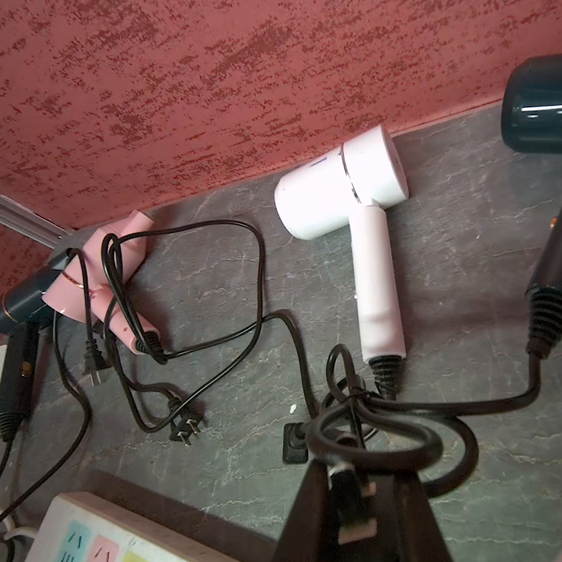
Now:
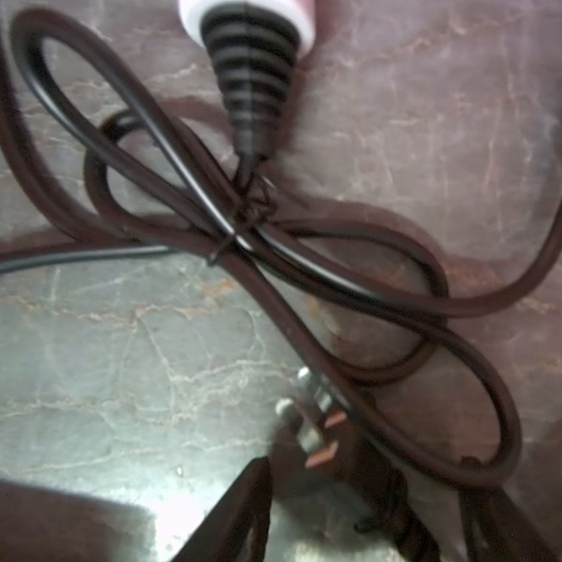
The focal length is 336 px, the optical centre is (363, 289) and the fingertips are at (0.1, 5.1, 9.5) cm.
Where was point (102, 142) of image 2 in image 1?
[336, 389]
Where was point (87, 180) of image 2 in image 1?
[326, 402]
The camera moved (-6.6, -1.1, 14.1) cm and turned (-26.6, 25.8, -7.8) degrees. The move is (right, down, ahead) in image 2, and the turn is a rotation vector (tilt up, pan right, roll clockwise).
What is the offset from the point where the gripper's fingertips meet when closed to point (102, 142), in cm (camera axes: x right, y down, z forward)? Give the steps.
Match in image 1: (336, 389)
Lens distortion: small, but non-square pixels can throw off triangulation
Depth by eye ≈ 8.6 cm
Right of the camera ≈ -6.7 cm
Down from the camera ≈ -3.5 cm
From the fingertips = (right, down, depth) − fingertips = (-6.7, -3.5, 8.6) − (0.1, 5.1, 9.5) = (-6.8, -8.6, -0.9) cm
Would the fingertips close on that exact spot? no
